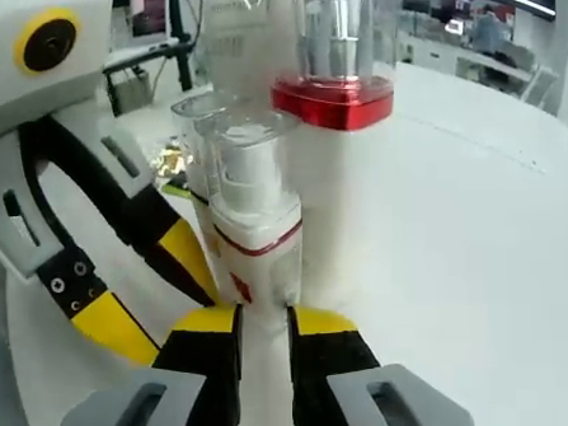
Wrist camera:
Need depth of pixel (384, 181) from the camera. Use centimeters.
Depth: 26.0 cm.
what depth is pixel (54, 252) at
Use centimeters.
Roughly 7.6 cm.
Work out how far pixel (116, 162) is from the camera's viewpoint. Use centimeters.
10.9 cm or so.
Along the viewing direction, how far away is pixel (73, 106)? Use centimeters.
9.1 cm or so.
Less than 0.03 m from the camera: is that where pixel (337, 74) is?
no
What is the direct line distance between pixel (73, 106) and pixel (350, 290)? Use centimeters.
It comes to 19.2 cm.
